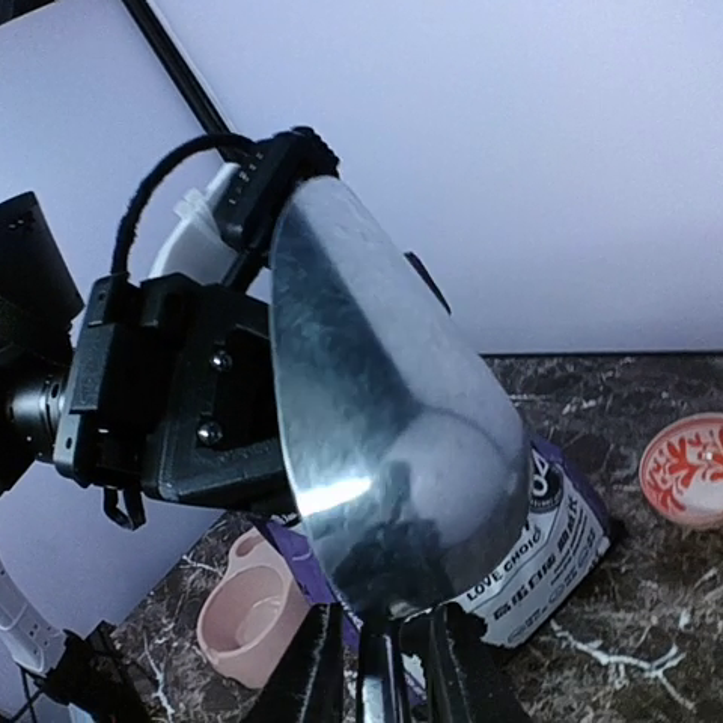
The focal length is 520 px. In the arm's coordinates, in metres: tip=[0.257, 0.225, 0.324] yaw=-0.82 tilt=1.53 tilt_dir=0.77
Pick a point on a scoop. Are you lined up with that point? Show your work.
Scoop: pixel (405, 437)
Going straight down, the gripper lands at: (385, 625)
Gap right in the picture ≈ 0.020 m
Gap up in the picture ≈ 0.017 m
Picture right, in the arm's axes = (cos(yaw), sin(yaw)) = (cos(-0.82), sin(-0.82)) = (0.682, -0.731)
Picture up, in the arm's axes = (-sin(yaw), cos(yaw)) = (0.731, 0.682)
Move = gap right × picture right + gap up × picture up = 0.020 × (0.682, -0.731) + 0.017 × (0.731, 0.682) = (0.026, -0.003) m
Target = tip + move = (0.257, 0.225) + (0.026, -0.003) = (0.283, 0.222) m
Distance to move = √(0.026² + (-0.003)²) = 0.026 m
Lined up (within 0.02 m)? 0.026 ≥ 0.02, so no
